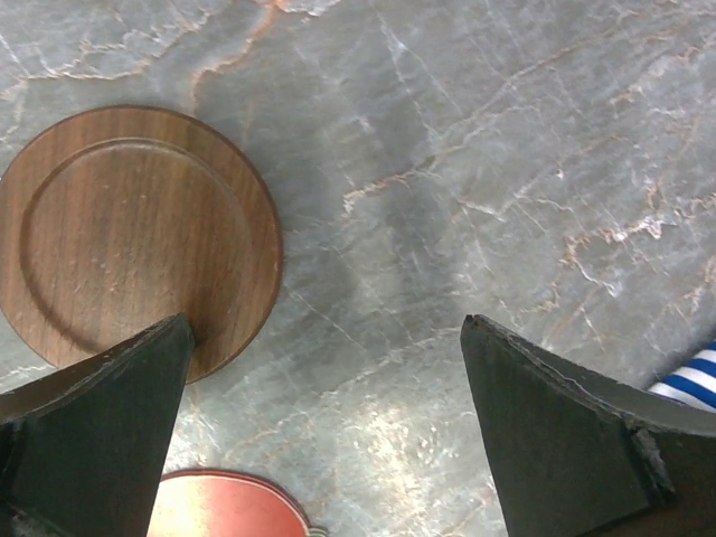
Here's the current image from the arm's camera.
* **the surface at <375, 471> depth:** 6.8 inches
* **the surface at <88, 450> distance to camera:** 3.4 inches
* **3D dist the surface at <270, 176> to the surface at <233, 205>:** 0.7 inches
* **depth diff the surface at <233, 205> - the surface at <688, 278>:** -1.4 inches
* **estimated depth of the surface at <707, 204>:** 7.1 inches
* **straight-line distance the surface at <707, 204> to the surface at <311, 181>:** 5.6 inches
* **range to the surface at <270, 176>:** 6.1 inches
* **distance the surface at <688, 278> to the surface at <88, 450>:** 7.8 inches
